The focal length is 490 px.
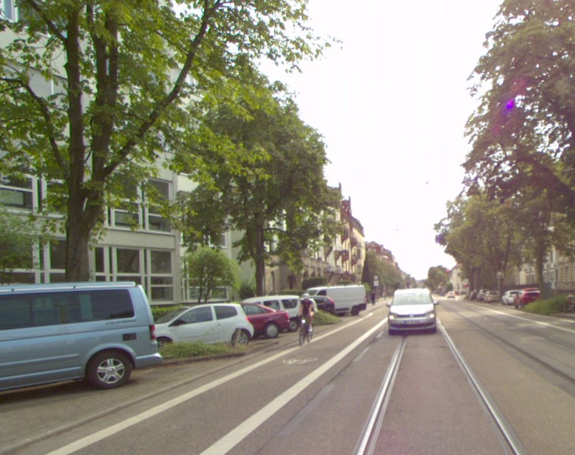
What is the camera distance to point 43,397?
10303 millimetres

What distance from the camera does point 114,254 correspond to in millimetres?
31343

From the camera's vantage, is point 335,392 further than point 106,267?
No

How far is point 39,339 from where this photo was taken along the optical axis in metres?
9.27

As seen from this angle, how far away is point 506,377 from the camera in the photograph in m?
8.15

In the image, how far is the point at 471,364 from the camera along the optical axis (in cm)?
983

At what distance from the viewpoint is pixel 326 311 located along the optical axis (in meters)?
27.5

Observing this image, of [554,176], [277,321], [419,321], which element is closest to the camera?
[419,321]

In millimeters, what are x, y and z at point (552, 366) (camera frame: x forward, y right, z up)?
(8785, 5447, -2812)

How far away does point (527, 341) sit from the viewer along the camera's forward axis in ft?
43.4

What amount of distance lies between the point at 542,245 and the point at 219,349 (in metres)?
26.7

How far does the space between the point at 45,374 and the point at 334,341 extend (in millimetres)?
9773

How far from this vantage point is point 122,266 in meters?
31.2

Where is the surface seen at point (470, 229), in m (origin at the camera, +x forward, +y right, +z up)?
(49.20, 19.70, -0.02)

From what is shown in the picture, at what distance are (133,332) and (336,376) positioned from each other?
3.86 metres

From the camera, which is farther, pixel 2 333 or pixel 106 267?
pixel 106 267

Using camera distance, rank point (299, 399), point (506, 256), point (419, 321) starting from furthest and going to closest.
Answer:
1. point (506, 256)
2. point (419, 321)
3. point (299, 399)

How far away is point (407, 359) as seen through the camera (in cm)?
1114

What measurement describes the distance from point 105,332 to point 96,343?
254 millimetres

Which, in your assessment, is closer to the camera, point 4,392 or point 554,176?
point 4,392

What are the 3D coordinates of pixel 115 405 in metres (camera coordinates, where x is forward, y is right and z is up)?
(8.63, -2.67, -2.95)

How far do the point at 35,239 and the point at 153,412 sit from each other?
42.4ft

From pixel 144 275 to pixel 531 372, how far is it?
72.9 ft
